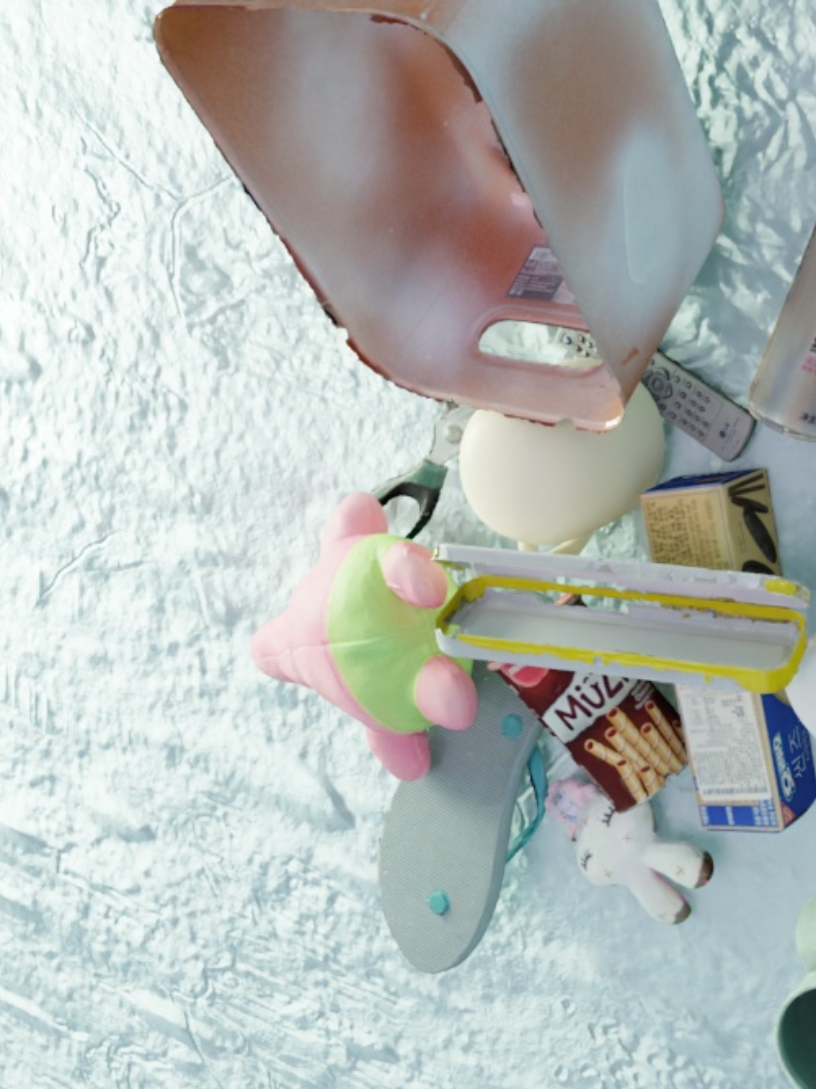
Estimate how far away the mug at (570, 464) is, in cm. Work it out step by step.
Endpoints: (458, 468), (663, 468)
True size ≈ 11.9 cm
Apparent size = 663 - 458 = 205 px
Focal length ≈ 1500 px
Distance = focal length * true size / apparent size = 1500 * 11.9 / 205 = 87.1 cm
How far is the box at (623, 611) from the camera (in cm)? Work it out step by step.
Endpoints: (447, 599), (805, 640)
True size ≈ 19.6 cm
Apparent size = sqrt((805 - 447)^2 + (640 - 599)^2) = 360 px
Distance = focal length * true size / apparent size = 1500 * 19.6 / 360 = 81.7 cm
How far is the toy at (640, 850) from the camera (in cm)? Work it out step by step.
Endpoints: (549, 789), (708, 882)
True size ≈ 11.7 cm
Apparent size = sqrt((708 - 549)^2 + (882 - 789)^2) = 184 px
Distance = focal length * true size / apparent size = 1500 * 11.7 / 184 = 95.4 cm
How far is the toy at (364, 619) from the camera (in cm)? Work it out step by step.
Endpoints: (304, 576), (476, 714)
True size ≈ 14.2 cm
Apparent size = sqrt((476 - 304)^2 + (714 - 576)^2) = 221 px
Distance = focal length * true size / apparent size = 1500 * 14.2 / 221 = 96.4 cm
